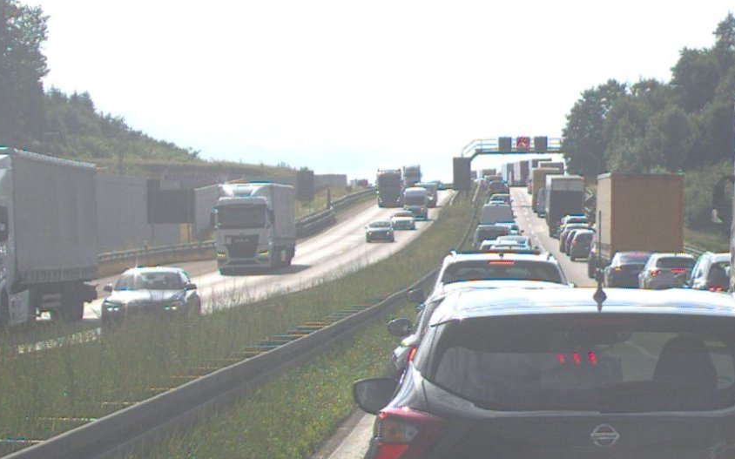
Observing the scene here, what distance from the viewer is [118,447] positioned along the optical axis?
51.6 ft

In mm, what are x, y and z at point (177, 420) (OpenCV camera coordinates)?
(-1177, 1174, 18589)

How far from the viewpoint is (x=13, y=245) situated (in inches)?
2550

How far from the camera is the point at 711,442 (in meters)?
9.68

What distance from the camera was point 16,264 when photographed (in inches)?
2551

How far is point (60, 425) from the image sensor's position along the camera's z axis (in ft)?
47.6

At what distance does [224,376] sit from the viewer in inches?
859

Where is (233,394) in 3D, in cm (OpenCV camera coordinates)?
(-99, 122, 2223)

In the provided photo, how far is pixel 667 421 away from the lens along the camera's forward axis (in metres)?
9.56

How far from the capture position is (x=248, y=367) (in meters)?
23.6

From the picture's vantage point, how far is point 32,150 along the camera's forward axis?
67899 mm
